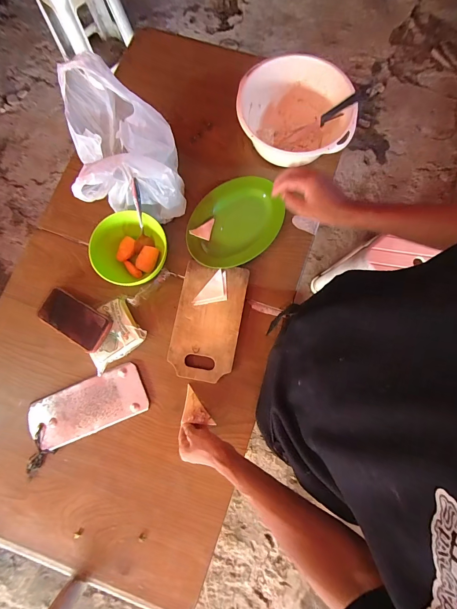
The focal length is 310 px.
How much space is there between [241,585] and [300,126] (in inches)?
63.94

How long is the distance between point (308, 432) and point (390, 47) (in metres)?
2.323

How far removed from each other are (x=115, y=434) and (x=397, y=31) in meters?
2.484

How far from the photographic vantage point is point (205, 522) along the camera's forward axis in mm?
596

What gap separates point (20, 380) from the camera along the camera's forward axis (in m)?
0.643

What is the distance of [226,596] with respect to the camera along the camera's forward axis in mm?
1197

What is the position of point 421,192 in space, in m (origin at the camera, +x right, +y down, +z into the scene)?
(0.978, -0.571, 1.554)

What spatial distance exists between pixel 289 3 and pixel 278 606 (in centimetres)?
301.9

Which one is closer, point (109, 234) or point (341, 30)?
point (109, 234)

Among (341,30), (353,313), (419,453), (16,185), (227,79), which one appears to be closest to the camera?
(419,453)

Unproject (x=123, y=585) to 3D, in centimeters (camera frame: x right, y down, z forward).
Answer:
(-19.7, 52.9, 57.5)

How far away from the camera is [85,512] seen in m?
0.600

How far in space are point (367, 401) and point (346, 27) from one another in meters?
2.358

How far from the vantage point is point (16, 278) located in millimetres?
676

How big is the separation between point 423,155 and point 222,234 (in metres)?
1.508

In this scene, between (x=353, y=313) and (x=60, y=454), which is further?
(x=60, y=454)

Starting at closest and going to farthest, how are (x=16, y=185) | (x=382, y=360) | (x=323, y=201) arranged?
(x=382, y=360) < (x=323, y=201) < (x=16, y=185)

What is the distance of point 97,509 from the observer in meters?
0.601

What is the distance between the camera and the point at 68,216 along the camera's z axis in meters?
0.704

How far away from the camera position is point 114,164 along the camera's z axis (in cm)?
45.8

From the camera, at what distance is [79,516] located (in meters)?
0.599

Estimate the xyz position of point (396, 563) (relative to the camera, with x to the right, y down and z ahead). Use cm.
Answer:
(10.6, 16.4, 19.4)

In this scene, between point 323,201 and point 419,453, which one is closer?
point 419,453
